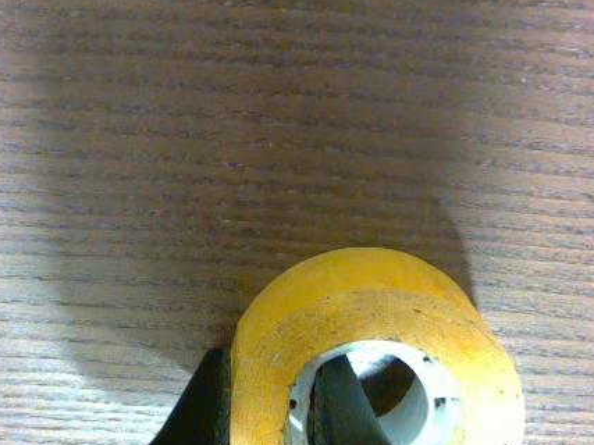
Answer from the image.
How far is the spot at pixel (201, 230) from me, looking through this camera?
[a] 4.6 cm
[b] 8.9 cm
[b]
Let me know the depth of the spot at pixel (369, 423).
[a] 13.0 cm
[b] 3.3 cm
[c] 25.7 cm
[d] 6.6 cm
[d]
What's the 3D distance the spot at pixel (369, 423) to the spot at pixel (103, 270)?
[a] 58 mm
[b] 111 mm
[a]
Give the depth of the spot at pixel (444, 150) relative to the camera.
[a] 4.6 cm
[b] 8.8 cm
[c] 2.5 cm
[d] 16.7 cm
[b]
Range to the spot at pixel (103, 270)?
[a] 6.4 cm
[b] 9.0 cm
[b]
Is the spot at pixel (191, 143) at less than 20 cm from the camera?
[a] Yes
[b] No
[a]
